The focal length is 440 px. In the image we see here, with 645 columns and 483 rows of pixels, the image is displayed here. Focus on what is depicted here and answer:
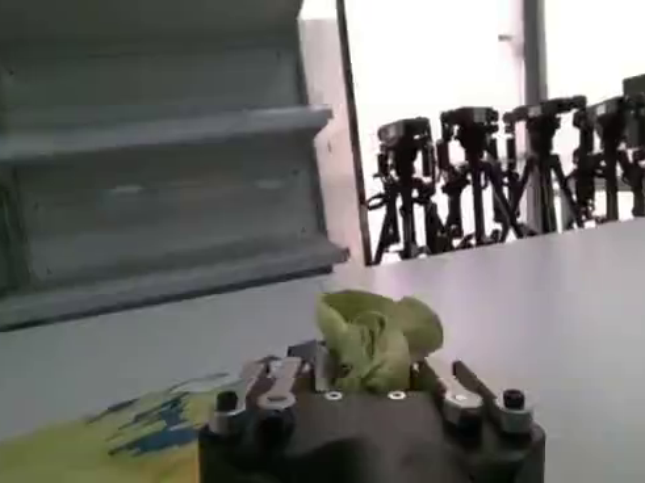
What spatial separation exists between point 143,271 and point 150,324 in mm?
735

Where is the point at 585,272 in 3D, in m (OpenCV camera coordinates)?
(0.302, 0.036, 0.489)

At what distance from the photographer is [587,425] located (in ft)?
0.743

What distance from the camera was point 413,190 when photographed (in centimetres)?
132.1

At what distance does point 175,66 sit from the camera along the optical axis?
53.05 inches

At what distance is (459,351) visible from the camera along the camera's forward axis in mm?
334

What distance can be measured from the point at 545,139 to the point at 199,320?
1.376 m

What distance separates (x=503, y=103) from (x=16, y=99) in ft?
5.840

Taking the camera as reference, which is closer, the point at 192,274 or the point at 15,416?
the point at 15,416

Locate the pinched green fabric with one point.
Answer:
(369,335)

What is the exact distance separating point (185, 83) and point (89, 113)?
0.295 meters

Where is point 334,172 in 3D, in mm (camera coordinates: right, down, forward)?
(41, -240, 1518)

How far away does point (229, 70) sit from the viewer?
1.387 meters

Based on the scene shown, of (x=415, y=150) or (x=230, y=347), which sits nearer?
(x=230, y=347)

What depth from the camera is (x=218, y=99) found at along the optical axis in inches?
54.63

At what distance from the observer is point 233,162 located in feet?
4.551

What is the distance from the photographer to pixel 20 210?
126.2cm
